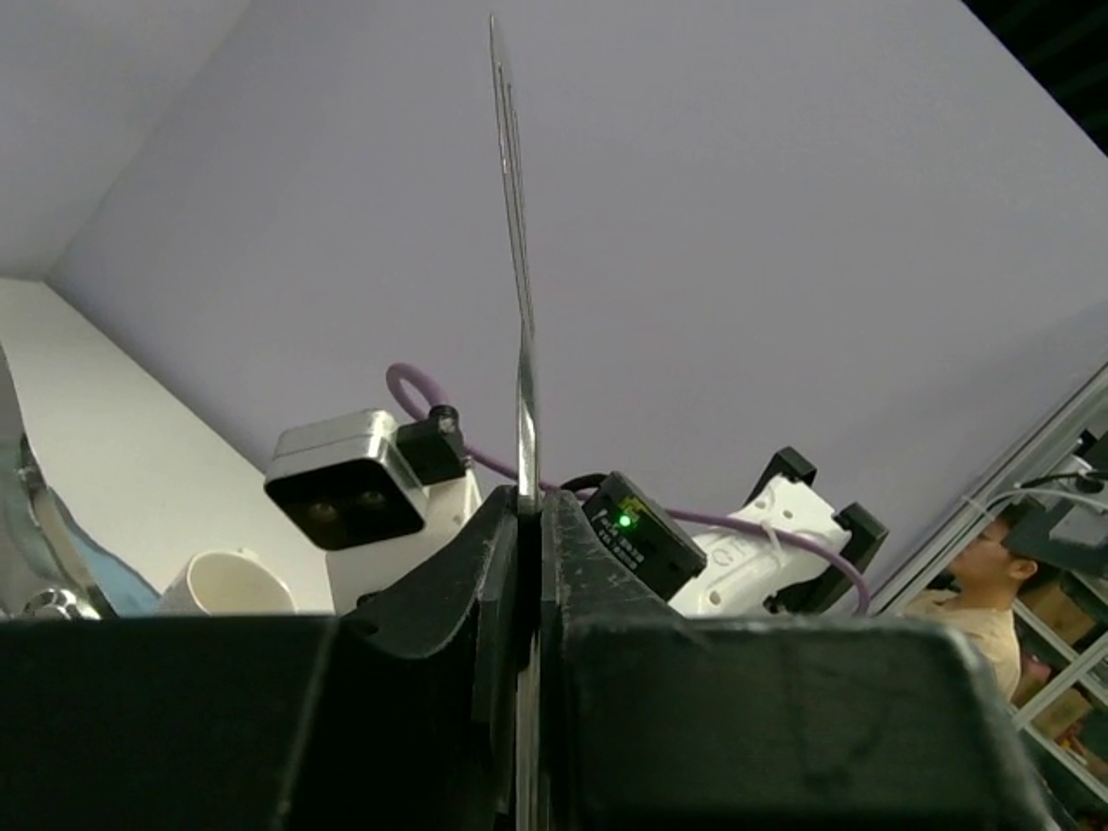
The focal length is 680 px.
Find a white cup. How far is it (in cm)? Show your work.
Position in the image: (217, 580)
Edge pixels: (172, 583), (283, 583)
Span in pixels = 283 - 172 = 111 px
Real span ≈ 7.6 cm
Distance = focal length · real span / span in pixels = 680 · 7.6 / 111 = 46.6 cm
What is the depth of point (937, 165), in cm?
74.4
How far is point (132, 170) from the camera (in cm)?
79.9
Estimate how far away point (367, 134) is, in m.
0.784
